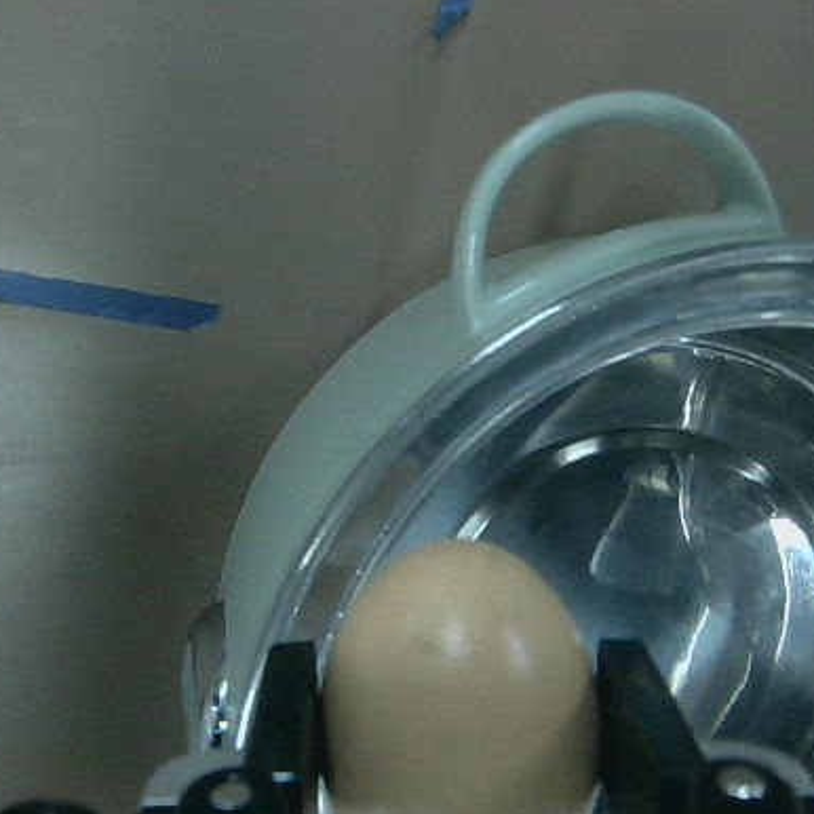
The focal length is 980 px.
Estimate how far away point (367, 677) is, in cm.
14.0
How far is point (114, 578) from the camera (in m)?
0.317
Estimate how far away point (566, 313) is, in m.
0.193
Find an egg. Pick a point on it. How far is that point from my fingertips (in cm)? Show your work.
Where the fingertips would meet: pixel (454, 704), depth: about 16.0 cm
Egg: pixel (460, 699), depth: about 13.7 cm
Forward = object depth - fingertip depth = 13.7 - 16.0 = -2.3 cm
Right of the fingertips: about -0.1 cm
Down from the fingertips: about -0.9 cm
Total distance = sqrt(forward^2 + right^2 + down^2) = sqrt((-2.3)^2 + (-0.1)^2 + (-0.9)^2) = 2.5 cm
